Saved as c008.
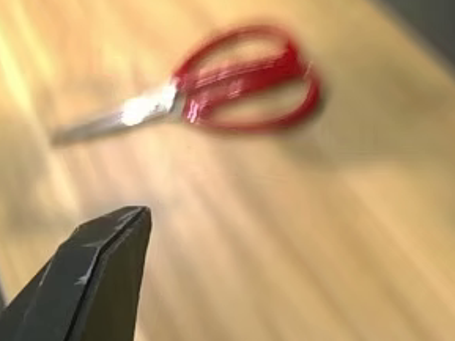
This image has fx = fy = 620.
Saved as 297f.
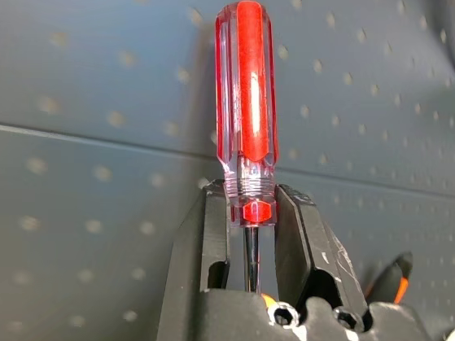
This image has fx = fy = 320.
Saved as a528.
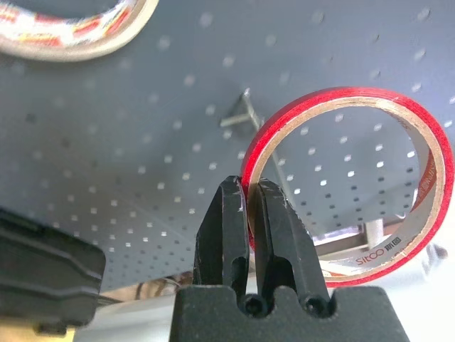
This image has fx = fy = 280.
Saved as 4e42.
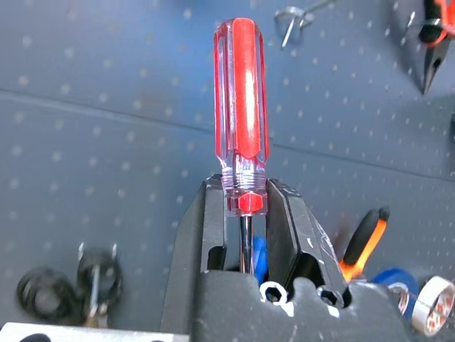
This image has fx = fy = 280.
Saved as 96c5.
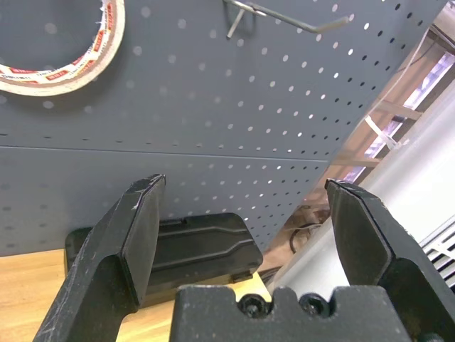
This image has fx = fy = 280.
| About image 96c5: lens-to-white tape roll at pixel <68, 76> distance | 6.6 inches |
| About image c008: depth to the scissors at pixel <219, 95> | 15.0 inches |
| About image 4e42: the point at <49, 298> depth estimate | 8.1 inches |
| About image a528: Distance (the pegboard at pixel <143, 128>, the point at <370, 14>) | 5.7 inches |
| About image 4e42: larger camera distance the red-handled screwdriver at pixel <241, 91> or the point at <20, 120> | the point at <20, 120> |
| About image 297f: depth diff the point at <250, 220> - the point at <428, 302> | -7.0 inches |
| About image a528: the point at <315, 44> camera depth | 6.0 inches |
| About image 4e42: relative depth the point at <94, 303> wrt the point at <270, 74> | -1.6 inches |
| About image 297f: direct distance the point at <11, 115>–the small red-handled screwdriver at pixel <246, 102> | 3.4 inches |
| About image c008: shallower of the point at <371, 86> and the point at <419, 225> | the point at <419, 225> |
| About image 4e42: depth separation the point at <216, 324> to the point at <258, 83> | 2.6 inches |
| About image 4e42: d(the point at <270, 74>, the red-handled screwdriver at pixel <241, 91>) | 5.7 inches |
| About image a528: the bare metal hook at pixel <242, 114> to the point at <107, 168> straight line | 4.1 inches |
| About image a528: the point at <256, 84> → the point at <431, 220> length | 4.5 inches |
